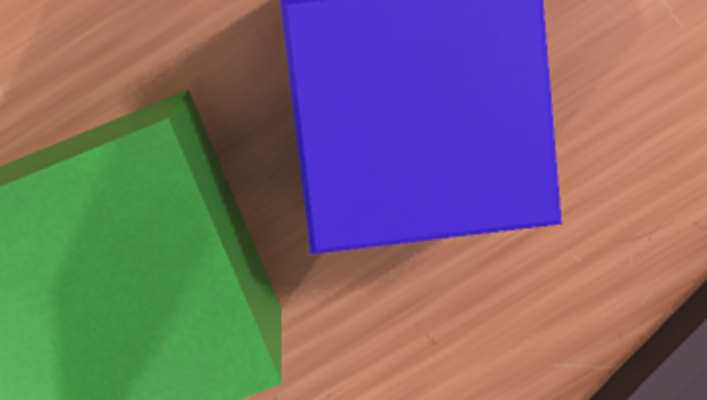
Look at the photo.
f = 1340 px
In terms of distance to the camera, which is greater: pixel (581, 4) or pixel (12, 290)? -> pixel (581, 4)
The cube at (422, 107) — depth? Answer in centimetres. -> 18.4
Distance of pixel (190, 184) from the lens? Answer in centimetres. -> 18.0
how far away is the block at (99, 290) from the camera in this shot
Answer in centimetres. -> 18.2
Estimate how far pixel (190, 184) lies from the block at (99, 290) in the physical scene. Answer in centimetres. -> 1.9
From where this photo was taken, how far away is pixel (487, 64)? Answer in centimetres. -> 18.4
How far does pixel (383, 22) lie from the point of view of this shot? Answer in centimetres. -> 18.2
